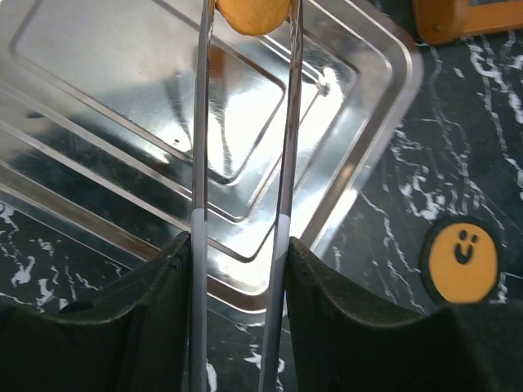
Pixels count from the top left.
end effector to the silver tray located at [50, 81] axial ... 0.13 metres
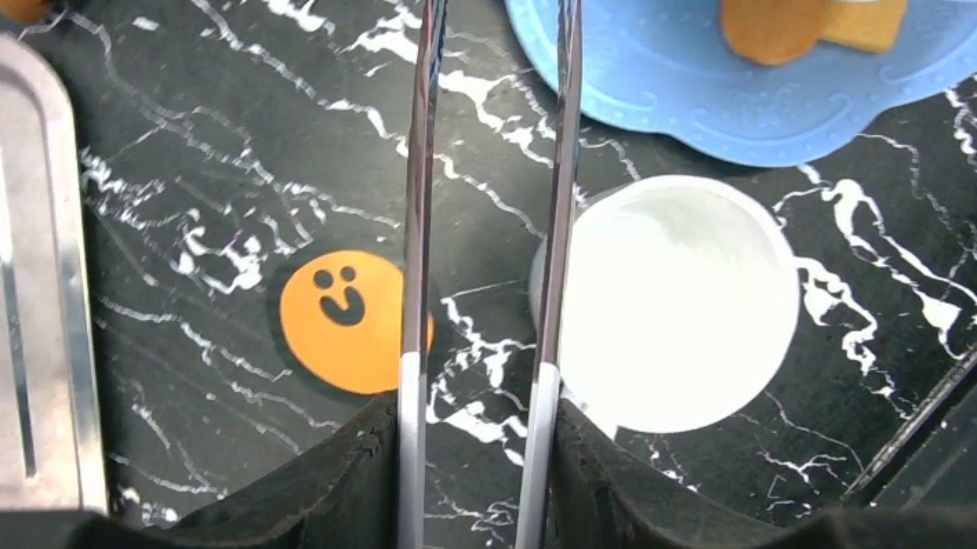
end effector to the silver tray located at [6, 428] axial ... 0.07 metres
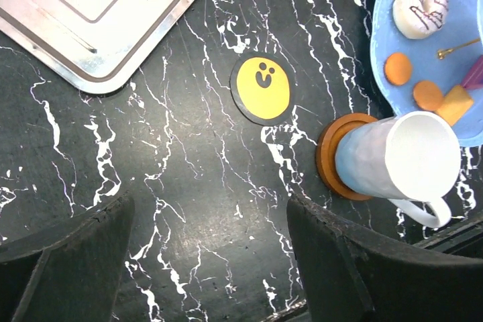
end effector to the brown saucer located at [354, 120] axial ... 0.19 metres
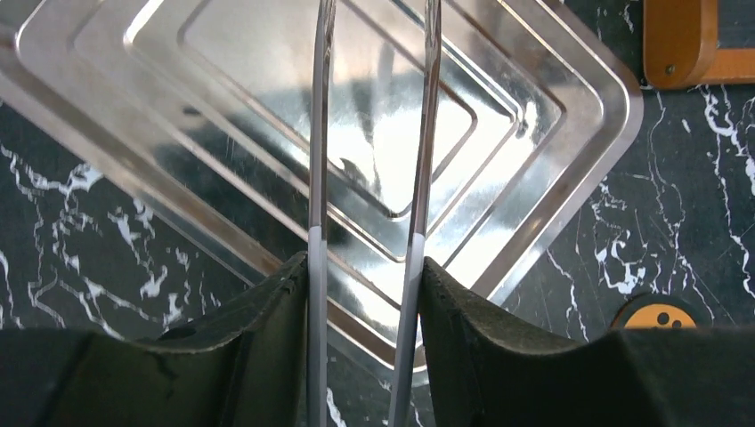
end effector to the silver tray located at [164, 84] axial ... 0.13 metres
